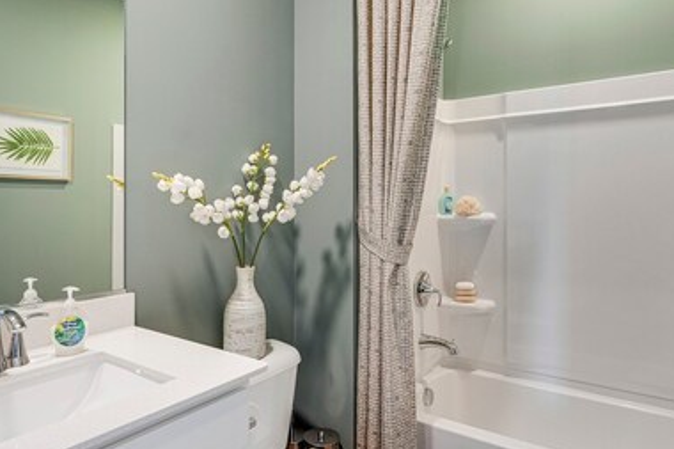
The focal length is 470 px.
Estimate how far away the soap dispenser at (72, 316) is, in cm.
116.0
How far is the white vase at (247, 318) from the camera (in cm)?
154.9
